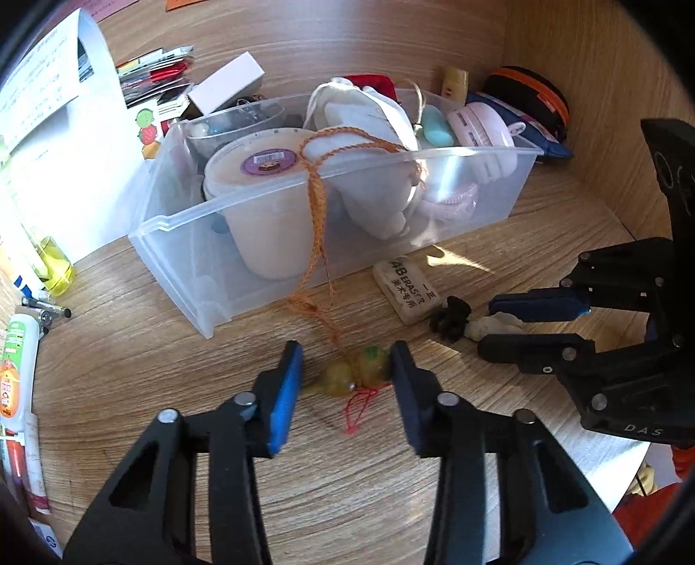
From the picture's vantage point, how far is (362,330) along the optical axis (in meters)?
0.139

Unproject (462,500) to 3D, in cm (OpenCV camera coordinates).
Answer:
(2.5, 4.8, 4.0)

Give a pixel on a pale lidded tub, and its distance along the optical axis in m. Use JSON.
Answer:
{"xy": [269, 235], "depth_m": 0.109}

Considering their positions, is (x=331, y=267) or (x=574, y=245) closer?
(x=331, y=267)

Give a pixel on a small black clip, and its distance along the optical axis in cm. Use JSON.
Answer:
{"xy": [452, 317], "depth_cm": 12.8}

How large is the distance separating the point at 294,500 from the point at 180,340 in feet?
0.346

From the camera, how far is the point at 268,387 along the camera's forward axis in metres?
0.084

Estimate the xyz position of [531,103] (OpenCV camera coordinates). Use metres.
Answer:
(0.269, -0.263, 0.256)

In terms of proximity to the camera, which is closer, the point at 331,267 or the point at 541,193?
the point at 331,267

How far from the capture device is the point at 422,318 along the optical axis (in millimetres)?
139

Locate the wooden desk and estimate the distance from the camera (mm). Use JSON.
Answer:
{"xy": [130, 361], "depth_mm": 118}

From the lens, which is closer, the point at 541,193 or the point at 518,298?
the point at 518,298

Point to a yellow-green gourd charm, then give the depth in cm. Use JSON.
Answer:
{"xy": [356, 374], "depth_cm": 11.0}

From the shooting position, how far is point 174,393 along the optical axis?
111 mm

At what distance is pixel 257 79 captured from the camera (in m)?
0.195

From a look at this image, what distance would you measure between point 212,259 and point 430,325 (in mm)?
112

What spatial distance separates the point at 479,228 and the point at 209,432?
0.216 metres

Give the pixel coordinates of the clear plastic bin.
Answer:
(174, 244)

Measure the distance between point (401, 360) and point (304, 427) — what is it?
0.053m

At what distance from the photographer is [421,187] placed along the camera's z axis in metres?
0.128

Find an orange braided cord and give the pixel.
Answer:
(316, 204)

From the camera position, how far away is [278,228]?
0.108 metres

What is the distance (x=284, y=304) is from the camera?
14.8cm
